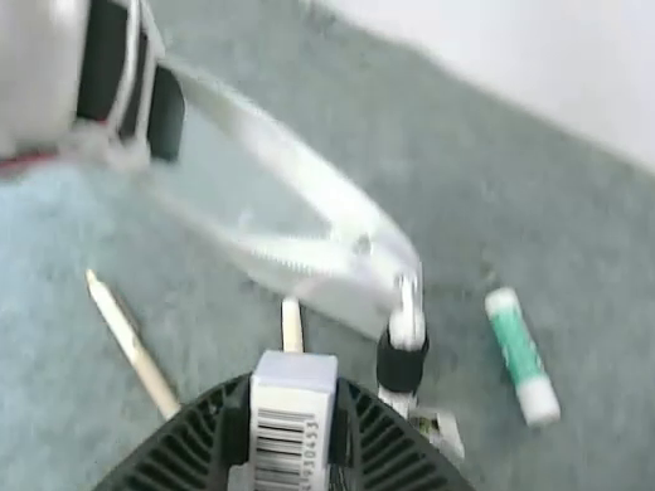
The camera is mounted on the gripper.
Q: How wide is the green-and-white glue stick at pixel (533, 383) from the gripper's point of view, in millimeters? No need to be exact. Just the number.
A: 19
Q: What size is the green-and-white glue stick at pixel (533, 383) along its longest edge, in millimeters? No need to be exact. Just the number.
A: 87
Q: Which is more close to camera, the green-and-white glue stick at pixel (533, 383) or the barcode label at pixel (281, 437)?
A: barcode label
